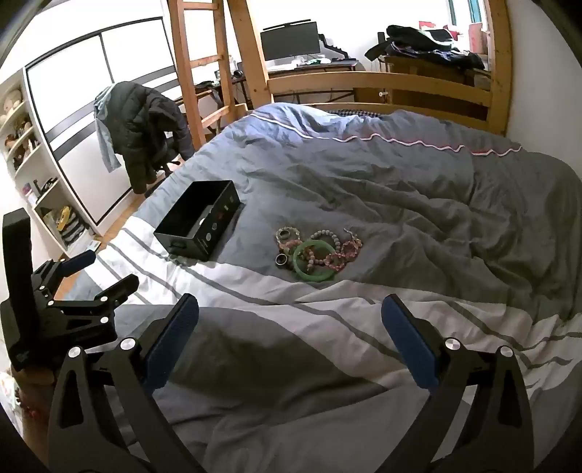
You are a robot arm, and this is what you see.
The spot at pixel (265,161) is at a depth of 589 mm.
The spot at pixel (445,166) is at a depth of 438 mm.
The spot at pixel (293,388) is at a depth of 223 mm.
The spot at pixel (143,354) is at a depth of 61 mm.
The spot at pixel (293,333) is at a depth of 243 mm.
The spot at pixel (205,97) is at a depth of 2091 mm.
